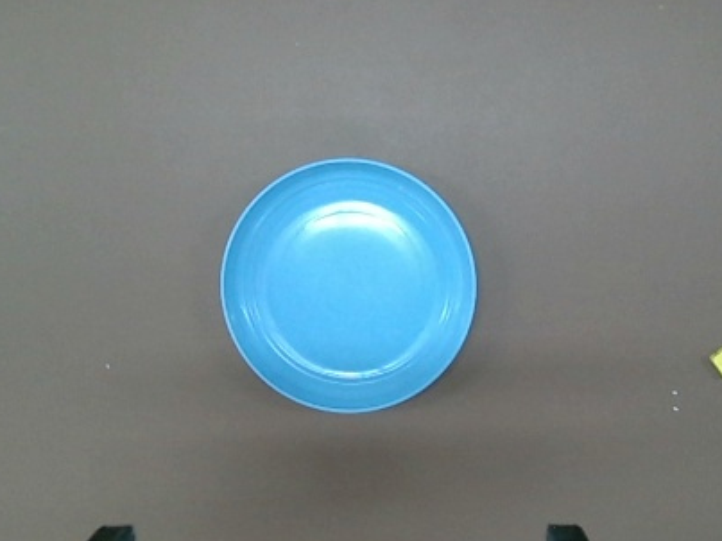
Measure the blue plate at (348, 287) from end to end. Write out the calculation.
Actual size ≈ 19.7 cm
Edges: (221, 285), (477, 285)
Apparent size = 477 − 221 = 256 px
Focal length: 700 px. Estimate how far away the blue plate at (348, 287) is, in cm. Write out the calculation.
Distance from the camera = focal length × actual size / apparent size = 700 × 19.7 / 256 = 53.9 cm
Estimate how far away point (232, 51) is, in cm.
54.5
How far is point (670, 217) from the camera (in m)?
0.550
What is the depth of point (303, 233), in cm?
54.9
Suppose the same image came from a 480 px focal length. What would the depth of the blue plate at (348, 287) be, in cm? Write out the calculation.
Distance from the camera = focal length × actual size / apparent size = 480 × 19.7 / 256 = 36.9 cm
